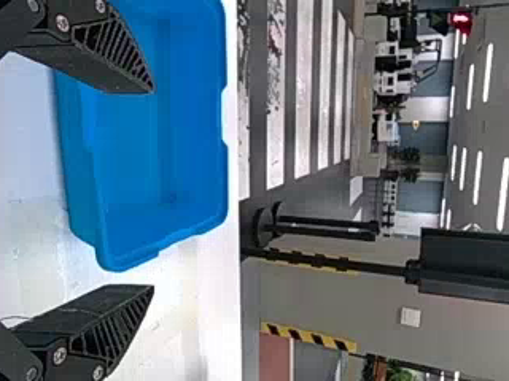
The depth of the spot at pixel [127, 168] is 0.469 m.
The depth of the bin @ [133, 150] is 0.474 m.
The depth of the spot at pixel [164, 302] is 0.531 m.
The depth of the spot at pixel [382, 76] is 8.768 m.
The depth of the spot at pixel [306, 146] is 3.818 m.
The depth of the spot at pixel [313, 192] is 4.315 m.
